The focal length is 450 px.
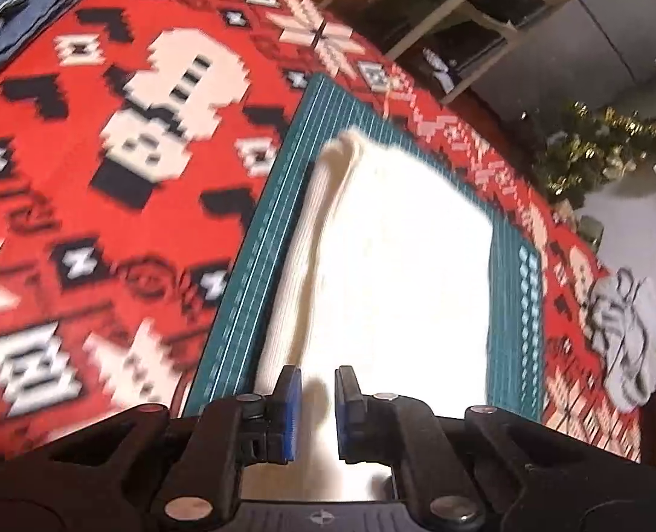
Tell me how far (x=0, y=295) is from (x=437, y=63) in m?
1.737

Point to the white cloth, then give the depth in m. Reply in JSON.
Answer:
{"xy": [397, 263], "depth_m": 0.230}

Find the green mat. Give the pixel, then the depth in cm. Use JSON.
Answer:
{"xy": [240, 275], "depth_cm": 22.5}

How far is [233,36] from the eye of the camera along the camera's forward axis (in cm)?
28.3

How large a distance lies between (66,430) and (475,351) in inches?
8.70

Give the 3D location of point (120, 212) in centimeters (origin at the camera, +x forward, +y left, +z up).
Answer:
(19.7, 9.9, 2.6)

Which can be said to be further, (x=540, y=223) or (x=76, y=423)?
(x=540, y=223)

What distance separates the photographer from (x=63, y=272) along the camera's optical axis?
17.2cm

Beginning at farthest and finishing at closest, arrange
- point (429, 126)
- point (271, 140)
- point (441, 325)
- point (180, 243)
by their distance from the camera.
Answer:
point (429, 126), point (271, 140), point (441, 325), point (180, 243)

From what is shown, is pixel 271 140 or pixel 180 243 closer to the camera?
pixel 180 243

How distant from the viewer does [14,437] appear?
0.136 meters

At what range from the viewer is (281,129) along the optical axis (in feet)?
0.920

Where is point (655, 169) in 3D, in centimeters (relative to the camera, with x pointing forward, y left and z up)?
(119.8, -110.9, 33.2)

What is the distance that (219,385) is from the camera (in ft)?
0.651

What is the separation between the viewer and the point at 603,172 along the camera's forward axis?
1404mm

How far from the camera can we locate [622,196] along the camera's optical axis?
4.599ft

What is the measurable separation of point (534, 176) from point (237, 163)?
1549 millimetres

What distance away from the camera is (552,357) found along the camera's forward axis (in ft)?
1.297

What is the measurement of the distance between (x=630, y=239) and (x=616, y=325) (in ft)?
3.651
